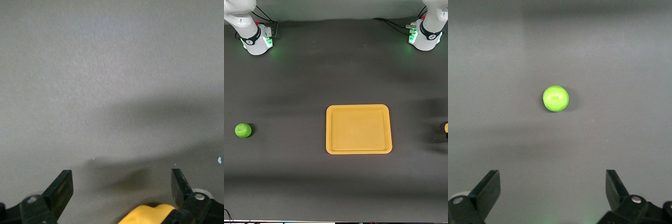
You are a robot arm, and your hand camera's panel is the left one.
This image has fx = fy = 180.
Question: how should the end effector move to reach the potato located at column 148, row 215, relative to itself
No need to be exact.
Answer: 24 mm right, then 31 mm down, then 2 mm back

